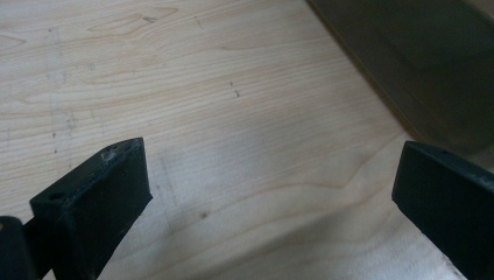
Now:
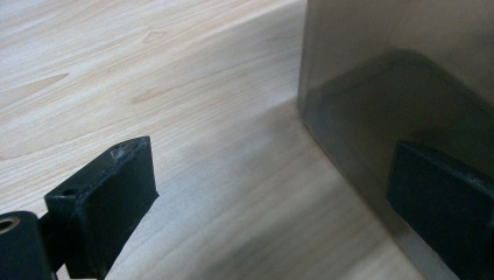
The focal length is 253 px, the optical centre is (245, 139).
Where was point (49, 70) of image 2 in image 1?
out of view
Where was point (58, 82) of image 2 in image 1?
out of view
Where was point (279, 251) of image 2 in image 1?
out of view
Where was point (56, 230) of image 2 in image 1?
on the gripper
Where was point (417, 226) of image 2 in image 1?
on the gripper
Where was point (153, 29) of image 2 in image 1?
out of view
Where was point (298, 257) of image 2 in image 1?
out of view
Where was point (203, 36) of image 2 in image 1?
out of view
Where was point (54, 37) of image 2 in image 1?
out of view
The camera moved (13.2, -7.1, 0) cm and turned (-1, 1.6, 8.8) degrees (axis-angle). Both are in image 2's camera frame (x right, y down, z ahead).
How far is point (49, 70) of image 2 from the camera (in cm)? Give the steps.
In image 1: out of view, so can't triangulate
Estimated depth ≈ 20.0 cm
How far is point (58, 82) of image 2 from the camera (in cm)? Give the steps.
In image 1: out of view, so can't triangulate
Estimated depth ≈ 19.3 cm
